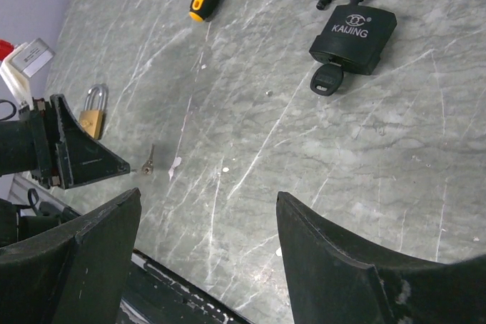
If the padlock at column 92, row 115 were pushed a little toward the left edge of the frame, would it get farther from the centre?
yes

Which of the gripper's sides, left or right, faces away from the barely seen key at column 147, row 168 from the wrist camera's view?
right

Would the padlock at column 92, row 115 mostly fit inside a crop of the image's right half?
no

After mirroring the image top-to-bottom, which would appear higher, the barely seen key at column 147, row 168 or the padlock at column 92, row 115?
the barely seen key

